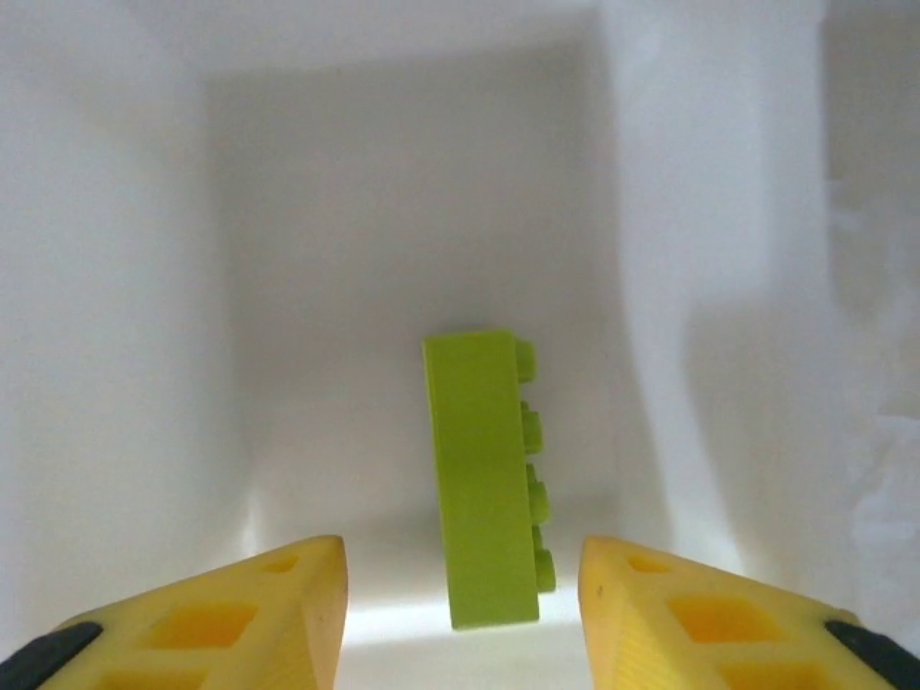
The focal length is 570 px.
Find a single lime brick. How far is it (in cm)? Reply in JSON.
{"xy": [488, 482], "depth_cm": 12.1}
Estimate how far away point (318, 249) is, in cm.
14.9
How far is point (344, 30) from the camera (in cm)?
12.5
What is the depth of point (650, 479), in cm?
15.5
